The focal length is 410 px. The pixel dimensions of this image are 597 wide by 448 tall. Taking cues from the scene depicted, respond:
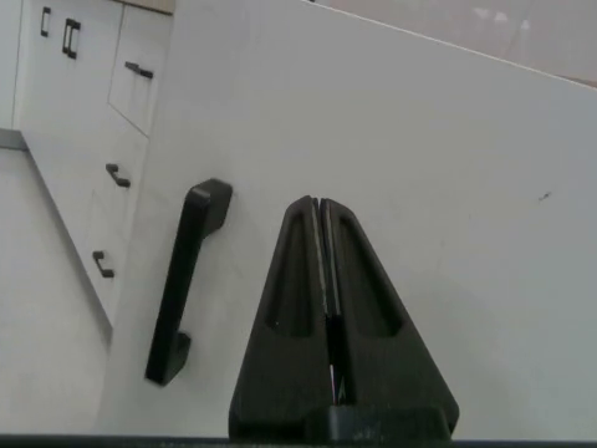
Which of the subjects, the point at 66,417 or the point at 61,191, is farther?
the point at 61,191

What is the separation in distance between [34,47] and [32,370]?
51.19 inches

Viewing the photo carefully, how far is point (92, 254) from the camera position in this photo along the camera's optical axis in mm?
994

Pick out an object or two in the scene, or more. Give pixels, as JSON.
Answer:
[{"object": "handle", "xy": [183, 281]}]

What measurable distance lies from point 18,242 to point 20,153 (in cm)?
92.0

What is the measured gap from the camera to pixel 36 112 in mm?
1545

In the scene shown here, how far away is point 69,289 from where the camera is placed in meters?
1.18

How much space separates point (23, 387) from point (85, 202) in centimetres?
48.7

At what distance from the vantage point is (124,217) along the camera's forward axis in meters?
0.86

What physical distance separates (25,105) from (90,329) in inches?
46.81

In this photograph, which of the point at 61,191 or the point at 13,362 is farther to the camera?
the point at 61,191

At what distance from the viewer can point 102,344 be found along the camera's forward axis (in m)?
1.02

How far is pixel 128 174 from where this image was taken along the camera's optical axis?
2.809 feet

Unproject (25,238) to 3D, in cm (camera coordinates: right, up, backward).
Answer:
(-93.1, -4.9, -136.5)

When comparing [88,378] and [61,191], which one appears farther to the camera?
[61,191]

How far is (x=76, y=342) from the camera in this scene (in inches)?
39.36

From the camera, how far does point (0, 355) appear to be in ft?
2.92

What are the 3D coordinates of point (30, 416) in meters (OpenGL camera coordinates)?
(-0.523, -0.376, -0.779)
